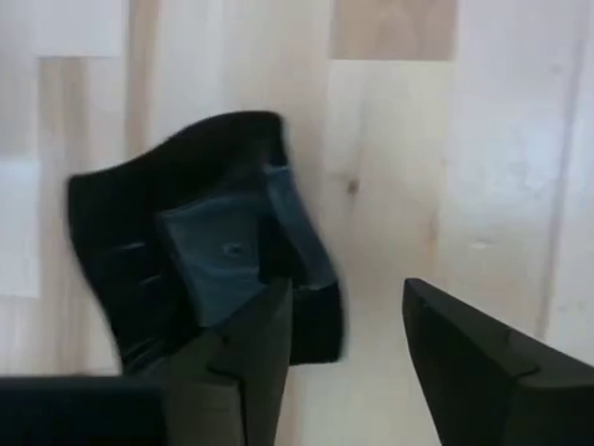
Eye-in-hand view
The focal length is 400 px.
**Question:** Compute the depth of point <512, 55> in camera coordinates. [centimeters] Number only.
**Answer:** 14.4

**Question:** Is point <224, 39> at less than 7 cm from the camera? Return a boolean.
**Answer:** False

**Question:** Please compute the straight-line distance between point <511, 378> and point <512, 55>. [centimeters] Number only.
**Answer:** 13.0

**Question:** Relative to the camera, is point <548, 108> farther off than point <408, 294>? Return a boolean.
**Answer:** True

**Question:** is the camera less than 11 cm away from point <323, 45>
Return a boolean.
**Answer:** False

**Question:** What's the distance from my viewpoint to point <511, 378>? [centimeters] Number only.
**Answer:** 5.7

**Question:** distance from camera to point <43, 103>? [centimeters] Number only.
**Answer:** 19.7

